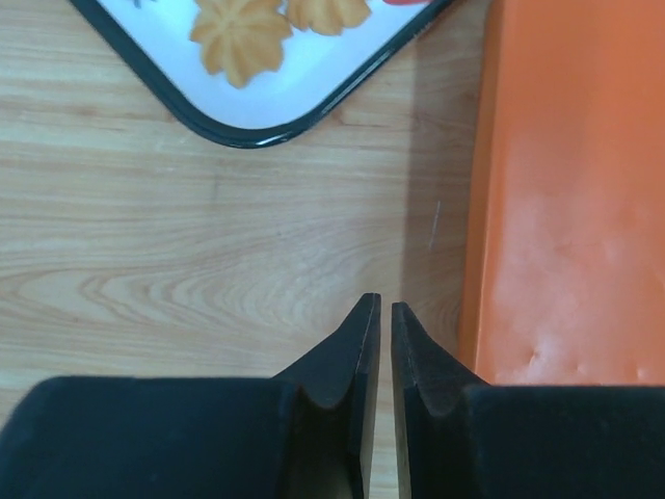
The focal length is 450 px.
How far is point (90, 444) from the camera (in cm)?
3.1
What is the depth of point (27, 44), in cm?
19.6
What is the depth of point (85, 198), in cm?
20.5
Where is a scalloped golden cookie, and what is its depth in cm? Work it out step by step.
Pixel: (241, 30)
Edges: (201, 44), (281, 44)
Size in the image = 281 − 201 = 80 px
Actual size ≈ 3.5 cm
Depth = focal length × actual size / size in the image = 450 × 3.5 / 80 = 19.7 cm
